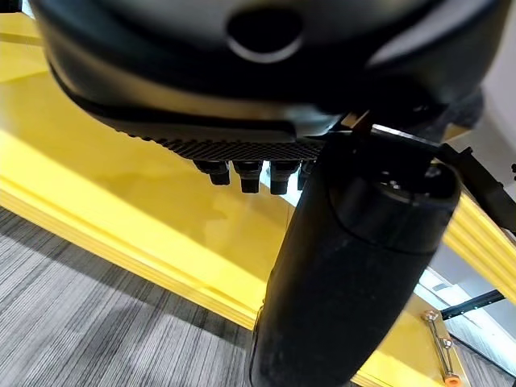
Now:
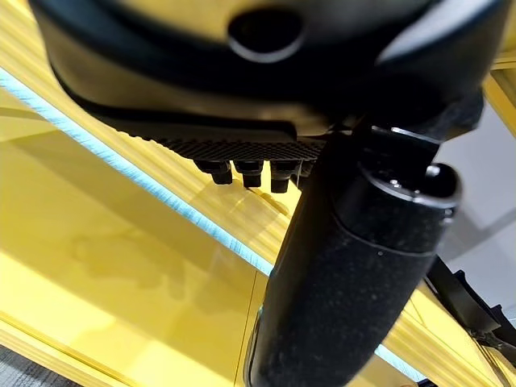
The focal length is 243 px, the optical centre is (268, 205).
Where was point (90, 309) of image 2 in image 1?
[153, 225]
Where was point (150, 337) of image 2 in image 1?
[205, 250]
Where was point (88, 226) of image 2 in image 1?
[138, 156]
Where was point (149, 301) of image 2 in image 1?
[200, 222]
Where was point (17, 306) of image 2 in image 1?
[93, 219]
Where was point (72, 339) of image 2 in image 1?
[143, 247]
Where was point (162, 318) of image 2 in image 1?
[213, 237]
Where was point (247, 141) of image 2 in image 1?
on the gripper
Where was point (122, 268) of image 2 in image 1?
[173, 194]
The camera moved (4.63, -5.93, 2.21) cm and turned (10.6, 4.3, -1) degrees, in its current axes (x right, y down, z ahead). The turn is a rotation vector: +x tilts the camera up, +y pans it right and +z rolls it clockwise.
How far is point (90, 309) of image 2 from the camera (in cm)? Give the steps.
In image 1: (153, 225)
Lens distortion: small
Without the rotation = (153, 225) rotated by (-10.6, -4.3, 1) degrees = (125, 271)
Parallax in y = 271 − 309 = -38 px
Pixels from centre = 271 − 205 = 66 px
Depth = (focal length × move down − pixels from centre × move ahead) / parallax = (243 × (-5.93) − 66 × 2.21) / (-38) = (-1440.99 − 145.86) / (-38) = -1586.85 / (-38) = 41.8 cm
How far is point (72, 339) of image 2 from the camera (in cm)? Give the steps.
In image 1: (143, 247)
Lens distortion: small
Without the rotation = (143, 247) rotated by (-10.6, -4.3, 1) degrees = (110, 296)
Parallax in y = 296 − 339 = -43 px
Pixels from centre = 296 − 205 = 91 px
Depth = (focal length × move down − pixels from centre × move ahead) / parallax = (243 × (-5.93) − 91 × 2.21) / (-43) = (-1440.99 − 201.11) / (-43) = -1642.1 / (-43) = 38.2 cm
